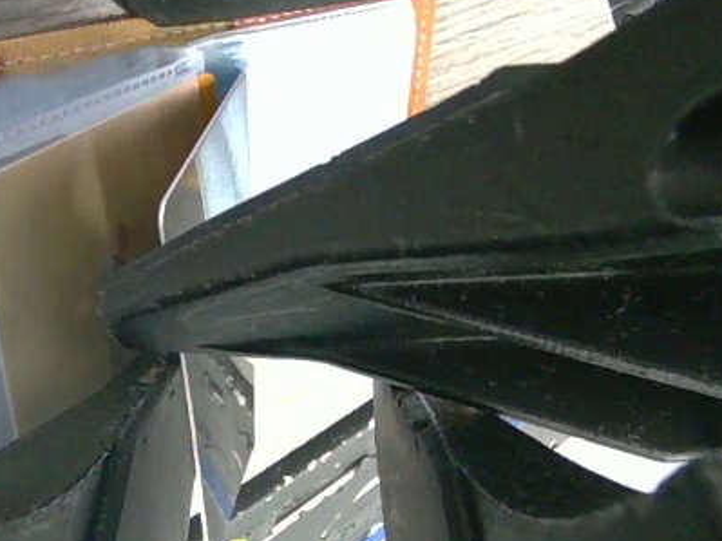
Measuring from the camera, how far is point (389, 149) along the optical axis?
73 mm

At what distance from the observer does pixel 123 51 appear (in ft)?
0.409

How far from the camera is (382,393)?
12.4cm

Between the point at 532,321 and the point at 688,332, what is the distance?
0.016 metres

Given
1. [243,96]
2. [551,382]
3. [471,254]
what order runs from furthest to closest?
[243,96], [551,382], [471,254]

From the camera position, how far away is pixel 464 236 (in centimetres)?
6.6

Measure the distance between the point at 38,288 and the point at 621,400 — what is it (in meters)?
0.078

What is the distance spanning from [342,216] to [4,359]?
0.057 metres

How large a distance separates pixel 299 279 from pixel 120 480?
0.028 meters

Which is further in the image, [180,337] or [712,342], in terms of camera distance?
[180,337]

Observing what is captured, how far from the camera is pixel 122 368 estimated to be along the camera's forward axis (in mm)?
125

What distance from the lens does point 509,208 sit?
6.3 cm

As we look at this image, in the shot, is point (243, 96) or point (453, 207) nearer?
point (453, 207)

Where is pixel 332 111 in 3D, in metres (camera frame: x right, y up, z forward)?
(-0.007, 0.035, 0.173)

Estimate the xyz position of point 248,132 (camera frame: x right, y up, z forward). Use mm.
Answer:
(-21, 26, 144)

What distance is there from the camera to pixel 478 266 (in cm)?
7.2

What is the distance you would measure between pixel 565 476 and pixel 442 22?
0.137 m

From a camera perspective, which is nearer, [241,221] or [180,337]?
[241,221]

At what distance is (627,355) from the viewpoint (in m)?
0.085

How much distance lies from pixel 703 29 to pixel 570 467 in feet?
0.156

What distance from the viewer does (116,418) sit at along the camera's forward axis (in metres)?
0.095

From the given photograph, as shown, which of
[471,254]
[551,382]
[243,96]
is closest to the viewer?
[471,254]

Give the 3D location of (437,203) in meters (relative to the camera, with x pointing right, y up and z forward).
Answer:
(0.006, 0.006, 0.068)
